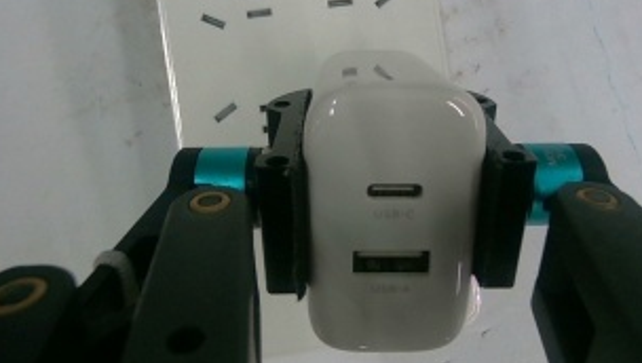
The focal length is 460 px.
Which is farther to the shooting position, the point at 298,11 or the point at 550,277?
the point at 298,11

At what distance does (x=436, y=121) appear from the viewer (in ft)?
0.259

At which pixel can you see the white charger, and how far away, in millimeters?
[393, 207], 83 millimeters

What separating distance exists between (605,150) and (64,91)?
0.204m

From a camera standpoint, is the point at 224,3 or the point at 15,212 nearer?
the point at 224,3

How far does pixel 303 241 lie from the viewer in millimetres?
89

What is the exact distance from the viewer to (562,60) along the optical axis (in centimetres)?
16.9

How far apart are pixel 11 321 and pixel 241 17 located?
110 mm

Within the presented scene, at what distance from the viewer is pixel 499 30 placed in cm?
16.8

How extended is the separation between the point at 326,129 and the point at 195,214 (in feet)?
0.085

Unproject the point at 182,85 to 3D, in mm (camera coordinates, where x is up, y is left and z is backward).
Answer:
(30, 42, -141)

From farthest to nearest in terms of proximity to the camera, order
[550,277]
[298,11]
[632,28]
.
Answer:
[632,28], [298,11], [550,277]

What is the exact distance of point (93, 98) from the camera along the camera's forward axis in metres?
0.170

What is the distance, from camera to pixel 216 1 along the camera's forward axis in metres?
0.140

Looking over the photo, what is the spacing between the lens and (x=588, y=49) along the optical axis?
0.168m

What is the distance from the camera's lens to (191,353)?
0.050 meters

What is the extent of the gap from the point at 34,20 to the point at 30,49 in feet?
0.036

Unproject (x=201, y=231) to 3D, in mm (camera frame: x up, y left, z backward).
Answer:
(-7, 17, -69)
